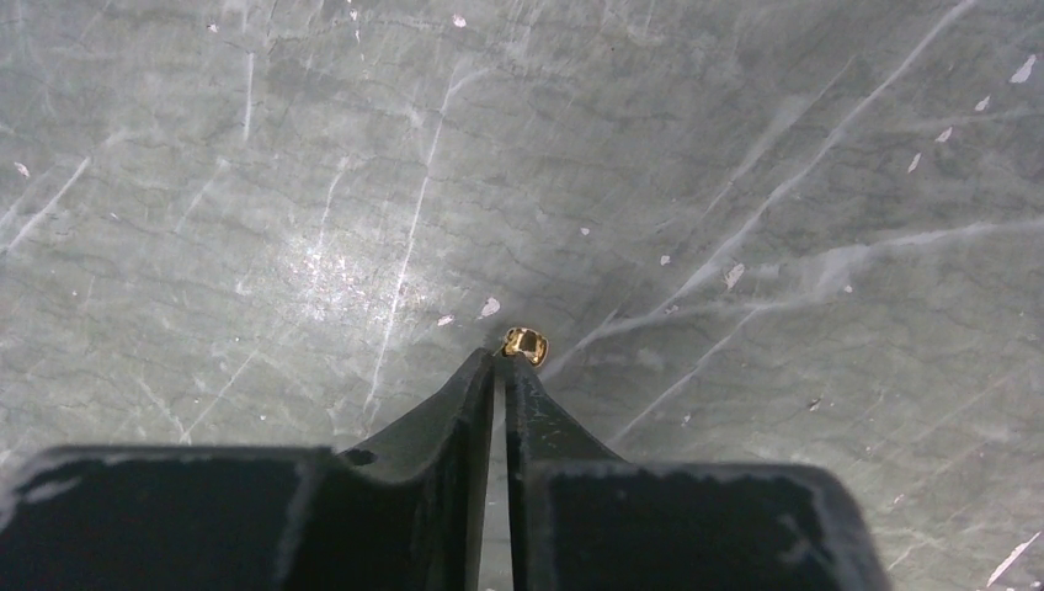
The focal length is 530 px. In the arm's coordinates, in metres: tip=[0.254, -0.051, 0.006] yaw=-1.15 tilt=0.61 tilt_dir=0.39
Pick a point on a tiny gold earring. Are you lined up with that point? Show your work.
Tiny gold earring: at (525, 346)
Spot straight below the gripper: (499, 356)
Gap right in the picture ≈ 0.007 m
Gap up in the picture ≈ 0.004 m
Picture right, in the arm's axes = (cos(yaw), sin(yaw)) = (cos(-1.15), sin(-1.15)) = (0.408, -0.913)
Picture up, in the arm's axes = (-sin(yaw), cos(yaw)) = (0.913, 0.408)
Move = gap right · picture right + gap up · picture up = 0.007 · (0.408, -0.913) + 0.004 · (0.913, 0.408) = (0.007, -0.005) m
New position = tip + move = (0.254, -0.051) + (0.007, -0.005) = (0.261, -0.056) m
Length of the move = √(0.007² + (-0.005)²) = 0.009 m
Lined up (within 0.02 m)? 0.009 < 0.02, so yes
